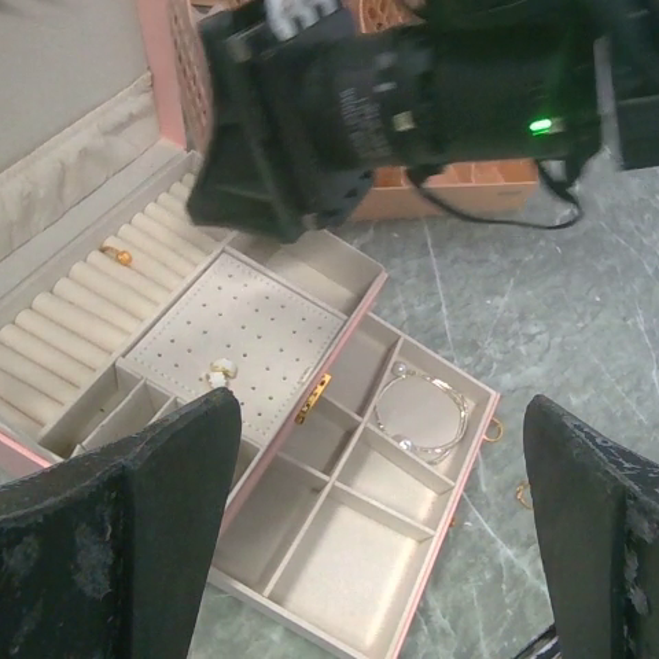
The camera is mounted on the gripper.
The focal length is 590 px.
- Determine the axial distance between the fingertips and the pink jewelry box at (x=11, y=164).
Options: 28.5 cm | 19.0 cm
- 19.0 cm
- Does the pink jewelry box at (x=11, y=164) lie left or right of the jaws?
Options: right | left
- left
